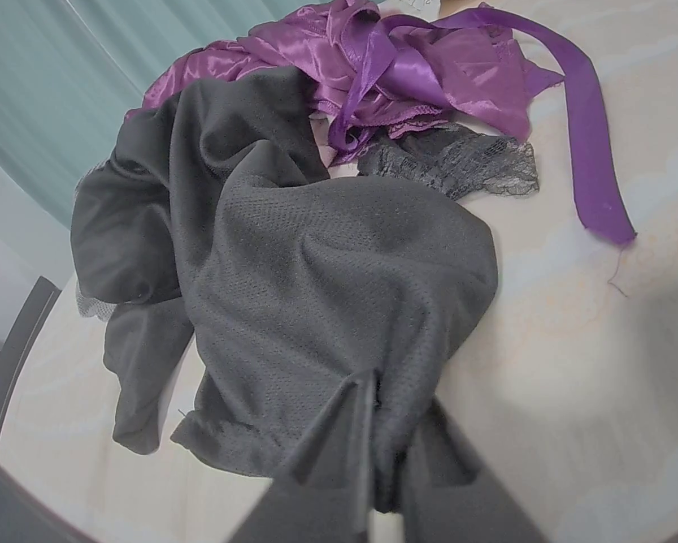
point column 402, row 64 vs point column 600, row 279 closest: Point column 600, row 279.
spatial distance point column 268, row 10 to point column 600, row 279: 57.2 in.
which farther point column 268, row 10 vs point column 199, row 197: Point column 268, row 10.
